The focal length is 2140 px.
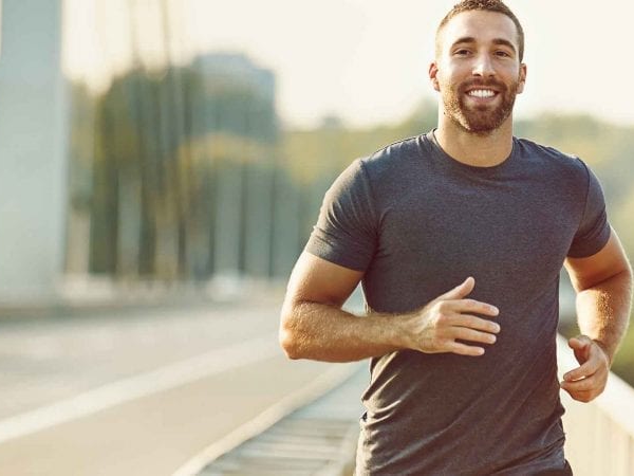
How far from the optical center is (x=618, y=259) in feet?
18.6

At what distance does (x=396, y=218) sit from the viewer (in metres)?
4.85

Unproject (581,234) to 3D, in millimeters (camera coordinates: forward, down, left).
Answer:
(5370, -9, -665)

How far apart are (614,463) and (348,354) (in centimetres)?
341

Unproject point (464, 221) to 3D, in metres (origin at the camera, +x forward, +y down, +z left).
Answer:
(4.87, -0.04, -0.34)

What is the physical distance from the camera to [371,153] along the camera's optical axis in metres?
5.06

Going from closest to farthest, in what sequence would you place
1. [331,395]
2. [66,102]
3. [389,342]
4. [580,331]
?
[389,342], [580,331], [331,395], [66,102]

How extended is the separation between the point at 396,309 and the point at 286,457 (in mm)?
8155

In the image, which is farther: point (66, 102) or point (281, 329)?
point (66, 102)

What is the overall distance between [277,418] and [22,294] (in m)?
33.1

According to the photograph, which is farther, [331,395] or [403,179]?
[331,395]

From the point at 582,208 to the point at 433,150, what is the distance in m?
0.43

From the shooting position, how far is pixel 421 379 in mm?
4836

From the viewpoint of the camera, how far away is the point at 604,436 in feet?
27.9

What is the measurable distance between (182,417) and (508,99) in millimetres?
16871

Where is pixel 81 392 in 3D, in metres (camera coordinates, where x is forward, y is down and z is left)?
(25.13, 1.81, 2.75)

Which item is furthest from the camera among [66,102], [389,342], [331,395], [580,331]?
[66,102]

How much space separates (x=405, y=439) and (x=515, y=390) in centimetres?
27

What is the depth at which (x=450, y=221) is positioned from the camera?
486 centimetres

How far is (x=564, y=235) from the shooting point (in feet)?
16.6

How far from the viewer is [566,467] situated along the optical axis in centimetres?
523

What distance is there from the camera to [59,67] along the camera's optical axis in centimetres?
4812

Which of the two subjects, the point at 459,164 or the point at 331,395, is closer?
the point at 459,164
